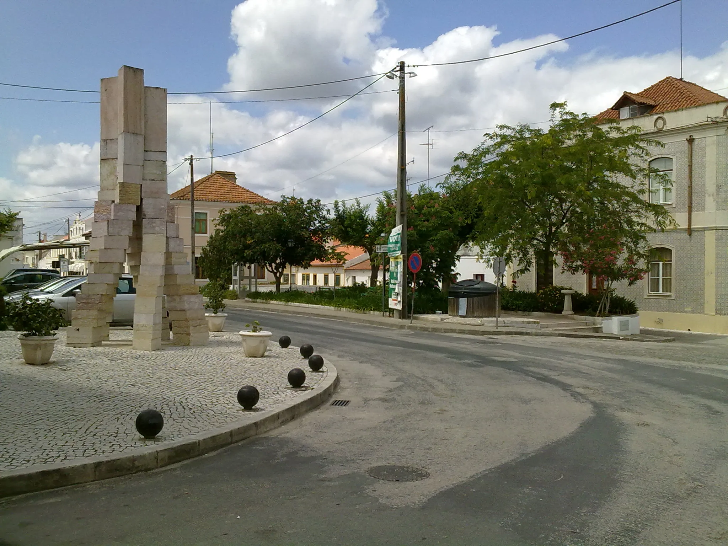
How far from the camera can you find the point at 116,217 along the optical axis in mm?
12750

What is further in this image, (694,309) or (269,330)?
(694,309)

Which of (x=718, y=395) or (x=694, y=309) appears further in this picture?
(x=694, y=309)

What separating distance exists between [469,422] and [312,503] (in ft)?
11.2

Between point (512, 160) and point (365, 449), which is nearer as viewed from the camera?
point (365, 449)

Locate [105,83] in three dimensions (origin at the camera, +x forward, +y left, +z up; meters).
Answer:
(13.22, 5.77, 4.23)

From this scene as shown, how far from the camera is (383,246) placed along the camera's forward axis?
89.0 ft

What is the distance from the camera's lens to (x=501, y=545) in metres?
3.90

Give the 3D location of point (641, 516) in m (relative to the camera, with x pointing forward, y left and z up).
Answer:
(4.45, -2.08, -1.83)

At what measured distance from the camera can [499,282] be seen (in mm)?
24578

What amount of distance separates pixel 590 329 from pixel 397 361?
38.5 ft

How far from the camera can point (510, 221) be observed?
24250 mm

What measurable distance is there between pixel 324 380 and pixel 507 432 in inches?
152

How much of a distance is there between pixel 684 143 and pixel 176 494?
2657 cm

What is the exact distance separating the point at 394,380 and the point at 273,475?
5737 mm

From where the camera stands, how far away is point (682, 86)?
28.9 metres

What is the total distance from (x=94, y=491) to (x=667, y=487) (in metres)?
4.91

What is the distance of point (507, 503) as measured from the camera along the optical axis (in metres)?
4.69

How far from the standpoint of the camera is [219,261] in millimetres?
39750

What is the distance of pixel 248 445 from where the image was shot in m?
6.52

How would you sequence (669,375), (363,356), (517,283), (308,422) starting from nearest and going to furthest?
(308,422), (669,375), (363,356), (517,283)

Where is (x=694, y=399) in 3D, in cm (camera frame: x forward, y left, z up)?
(945, -527, -202)

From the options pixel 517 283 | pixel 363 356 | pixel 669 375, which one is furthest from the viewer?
pixel 517 283
